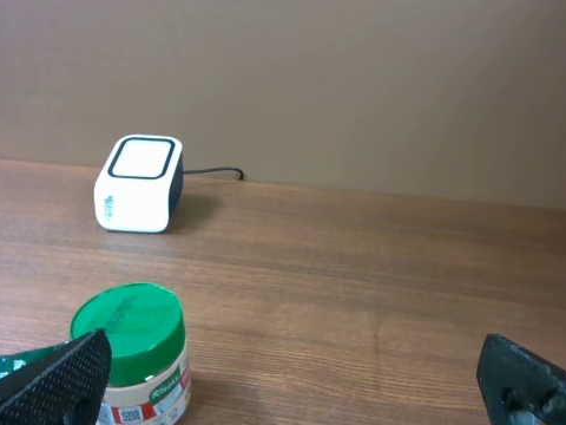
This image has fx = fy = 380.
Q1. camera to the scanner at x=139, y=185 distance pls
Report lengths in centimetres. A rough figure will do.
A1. Approx. 46 cm.

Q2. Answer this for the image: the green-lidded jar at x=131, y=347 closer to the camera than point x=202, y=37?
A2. Yep.

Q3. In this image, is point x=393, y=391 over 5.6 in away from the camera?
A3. Yep.

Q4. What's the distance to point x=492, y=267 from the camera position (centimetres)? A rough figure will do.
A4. Approx. 45 cm.

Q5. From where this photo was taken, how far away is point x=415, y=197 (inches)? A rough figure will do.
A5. Approx. 24 in.

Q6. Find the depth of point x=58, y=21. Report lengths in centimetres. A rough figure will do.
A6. Approx. 55 cm.

